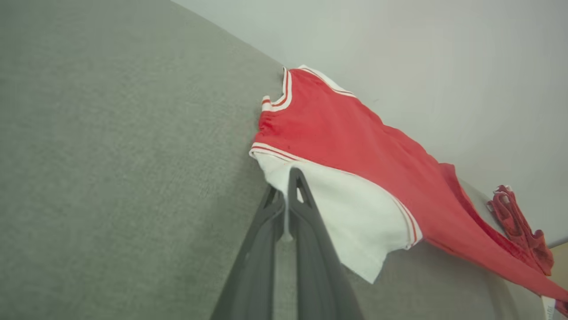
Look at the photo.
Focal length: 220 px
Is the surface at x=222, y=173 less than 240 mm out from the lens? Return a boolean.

true

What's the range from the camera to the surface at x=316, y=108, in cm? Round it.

28 cm

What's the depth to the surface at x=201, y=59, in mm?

266 mm

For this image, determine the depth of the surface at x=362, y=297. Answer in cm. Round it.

17 cm

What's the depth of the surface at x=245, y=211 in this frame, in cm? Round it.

17 cm

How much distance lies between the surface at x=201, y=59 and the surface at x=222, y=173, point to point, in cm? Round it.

17 cm

